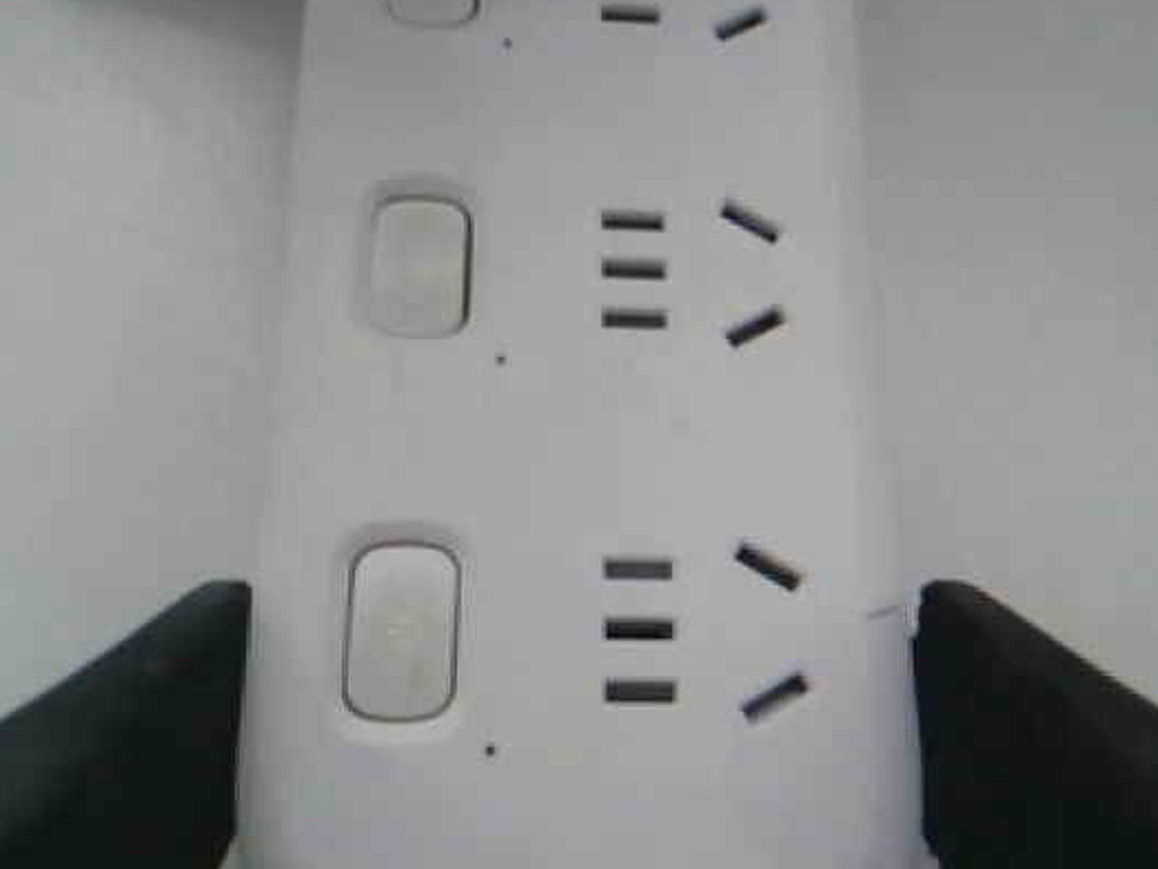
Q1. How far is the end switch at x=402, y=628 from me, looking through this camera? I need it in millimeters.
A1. About 113 mm

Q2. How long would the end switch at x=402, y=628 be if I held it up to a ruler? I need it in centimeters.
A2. About 1.8 cm

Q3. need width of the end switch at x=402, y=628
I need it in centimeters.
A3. About 1.1 cm

